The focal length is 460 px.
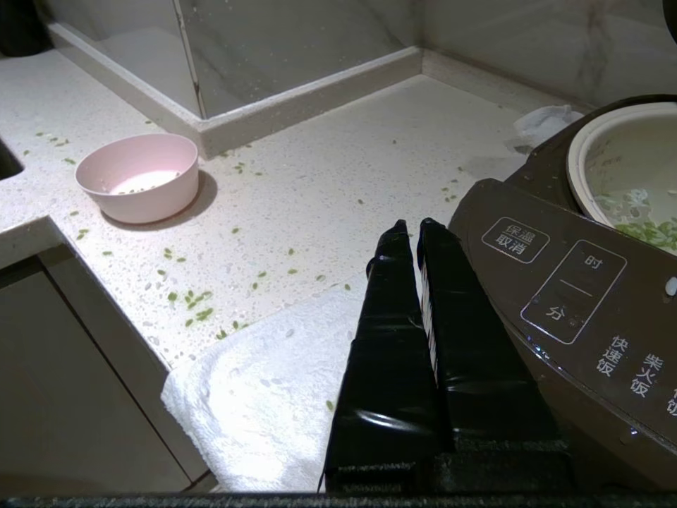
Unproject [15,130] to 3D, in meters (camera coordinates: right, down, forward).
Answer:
(-0.402, -0.155, 0.608)

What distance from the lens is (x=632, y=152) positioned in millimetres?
286

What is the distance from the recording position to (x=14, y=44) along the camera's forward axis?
0.829 metres

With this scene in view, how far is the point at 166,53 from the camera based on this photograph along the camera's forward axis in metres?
0.540

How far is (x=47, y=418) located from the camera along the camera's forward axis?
657 millimetres

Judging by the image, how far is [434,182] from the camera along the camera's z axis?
0.456 m

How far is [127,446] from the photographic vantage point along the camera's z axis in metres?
0.788

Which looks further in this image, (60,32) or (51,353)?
(60,32)

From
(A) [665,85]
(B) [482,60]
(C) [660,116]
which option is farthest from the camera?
(B) [482,60]

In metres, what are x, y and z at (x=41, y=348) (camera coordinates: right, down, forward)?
(-0.361, 0.116, 0.589)

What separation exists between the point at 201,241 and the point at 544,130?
0.392m

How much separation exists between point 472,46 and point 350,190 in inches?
14.69

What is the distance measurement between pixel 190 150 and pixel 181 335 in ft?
0.754

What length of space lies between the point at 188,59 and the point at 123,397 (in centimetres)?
50.3

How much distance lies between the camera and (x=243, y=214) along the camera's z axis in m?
0.442

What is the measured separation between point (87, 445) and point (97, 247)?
45.2 centimetres

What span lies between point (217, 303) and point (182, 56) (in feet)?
0.993

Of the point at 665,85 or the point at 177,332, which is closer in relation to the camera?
the point at 177,332

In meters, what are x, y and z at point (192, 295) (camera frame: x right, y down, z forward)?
(-0.117, 0.034, 0.381)

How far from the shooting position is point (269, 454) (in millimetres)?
277

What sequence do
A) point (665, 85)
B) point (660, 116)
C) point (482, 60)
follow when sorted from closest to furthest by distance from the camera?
point (660, 116), point (665, 85), point (482, 60)

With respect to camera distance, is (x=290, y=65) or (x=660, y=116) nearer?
(x=660, y=116)

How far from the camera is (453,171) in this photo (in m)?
0.468
